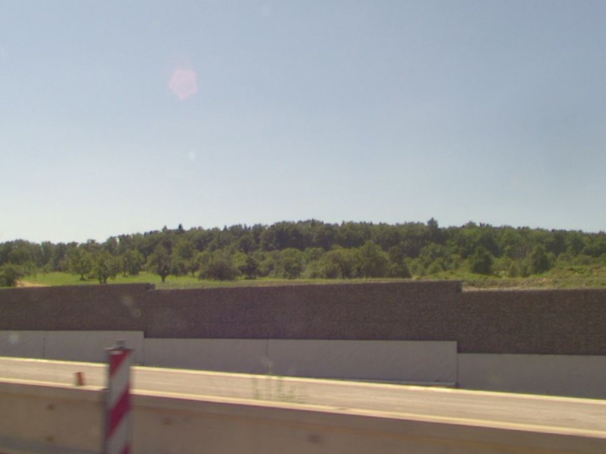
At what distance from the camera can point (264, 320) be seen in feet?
141

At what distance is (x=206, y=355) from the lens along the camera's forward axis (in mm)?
44126

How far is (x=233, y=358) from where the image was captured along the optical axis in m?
43.3

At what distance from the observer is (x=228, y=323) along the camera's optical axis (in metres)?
44.0

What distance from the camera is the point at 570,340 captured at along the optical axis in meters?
35.6

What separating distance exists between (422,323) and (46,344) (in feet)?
88.0

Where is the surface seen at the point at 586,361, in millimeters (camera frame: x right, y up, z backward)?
(13011, -6035, -34904)

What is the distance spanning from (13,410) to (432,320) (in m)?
32.8

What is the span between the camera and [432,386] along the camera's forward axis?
37389 millimetres

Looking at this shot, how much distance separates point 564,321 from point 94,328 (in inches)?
1160

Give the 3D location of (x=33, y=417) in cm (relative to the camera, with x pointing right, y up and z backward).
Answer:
(-278, -188, -726)

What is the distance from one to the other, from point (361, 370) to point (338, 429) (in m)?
20.4

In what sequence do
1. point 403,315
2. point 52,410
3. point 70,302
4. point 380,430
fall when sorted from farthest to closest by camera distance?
point 70,302
point 403,315
point 380,430
point 52,410

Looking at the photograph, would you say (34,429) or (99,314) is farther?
(99,314)

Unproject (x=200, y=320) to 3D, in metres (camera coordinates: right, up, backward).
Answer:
(-6.34, -5.56, -44.93)

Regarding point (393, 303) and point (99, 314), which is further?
point (99, 314)

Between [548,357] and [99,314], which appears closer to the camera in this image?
[548,357]

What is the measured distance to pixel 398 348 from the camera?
128 ft

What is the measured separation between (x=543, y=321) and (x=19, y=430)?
106ft

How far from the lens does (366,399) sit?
90.9 ft

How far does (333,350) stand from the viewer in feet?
133

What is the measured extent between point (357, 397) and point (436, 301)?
11486mm

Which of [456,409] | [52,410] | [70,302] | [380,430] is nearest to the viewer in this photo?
[52,410]
